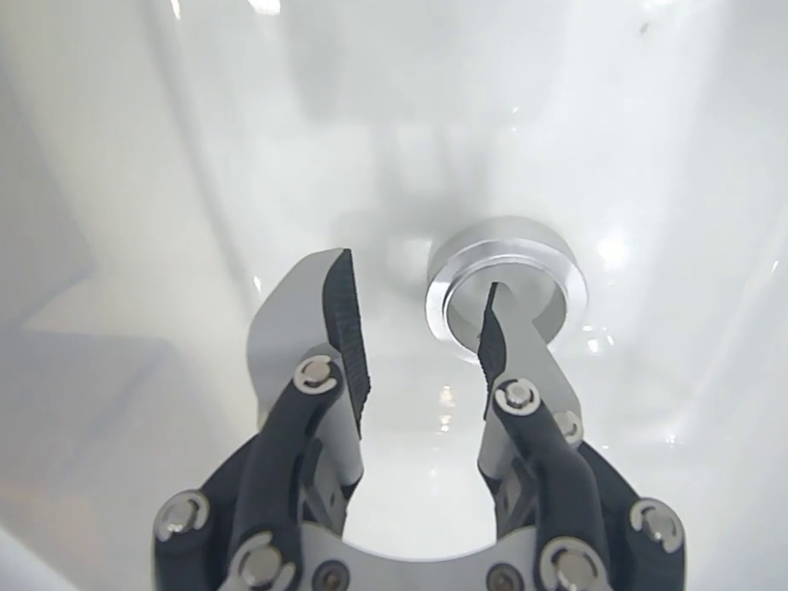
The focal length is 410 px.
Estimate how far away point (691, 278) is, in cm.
12.9
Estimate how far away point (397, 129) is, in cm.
11.1
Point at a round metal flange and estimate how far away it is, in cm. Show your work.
Position in the image: (520, 253)
Edges: (424, 304), (578, 267)
Size in the image = √((578 - 424)² + (304 - 267)²) = 158 px
Physical size ≈ 4.8 cm
Distance = focal length · physical size / size in the image = 410 · 4.8 / 158 = 12.5 cm
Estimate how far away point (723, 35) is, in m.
0.092
